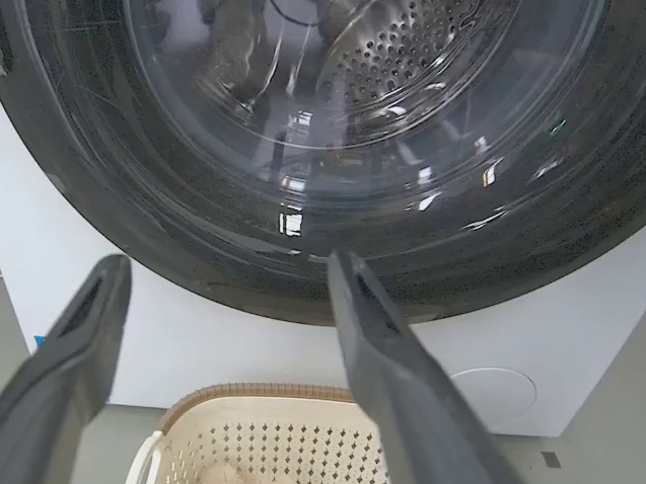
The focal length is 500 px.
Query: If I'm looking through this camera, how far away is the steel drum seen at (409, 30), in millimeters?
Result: I'd estimate 378 millimeters.
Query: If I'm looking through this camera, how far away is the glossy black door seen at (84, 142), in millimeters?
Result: I'd estimate 332 millimeters.
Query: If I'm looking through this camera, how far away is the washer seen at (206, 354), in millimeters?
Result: I'd estimate 508 millimeters.
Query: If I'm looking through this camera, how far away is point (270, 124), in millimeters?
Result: I'd estimate 406 millimeters.
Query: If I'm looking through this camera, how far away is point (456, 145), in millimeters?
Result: I'd estimate 401 millimeters.
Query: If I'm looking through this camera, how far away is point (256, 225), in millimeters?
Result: I'd estimate 389 millimeters.
